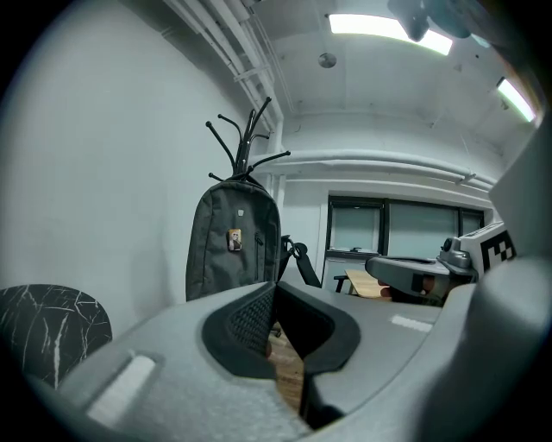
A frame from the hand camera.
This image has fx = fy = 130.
The point at <177, 170> appears at a camera distance of 0.84 m.
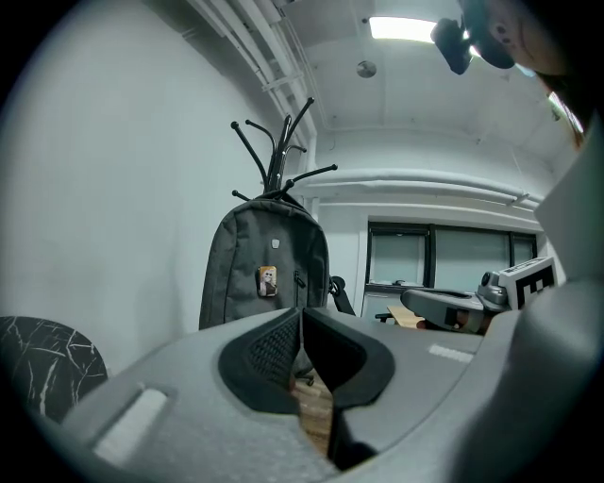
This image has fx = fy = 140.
The point at <386, 285> appears at a camera distance of 1.69 m.
